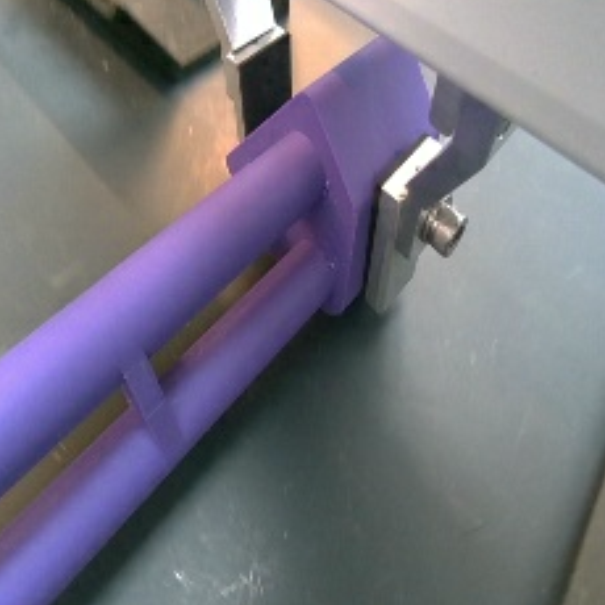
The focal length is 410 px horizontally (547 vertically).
(1) Is point x=198, y=74 less than 90 mm away from where the picture was taken?
Solution: no
(2) Is point x=117, y=456 less than 68 mm away from where the picture was taken?
Solution: no
(3) Is point x=253, y=453 less than 90 mm away from where the picture was taken?
Solution: no
(4) Is point x=522, y=214 less than 300 mm away from where the picture was taken?
Solution: yes
(5) Is point x=527, y=527 less than 59 mm away from where the picture was taken?
Solution: no
(6) Is point x=56, y=227 less than 280 mm away from where the picture was taken?
Solution: yes
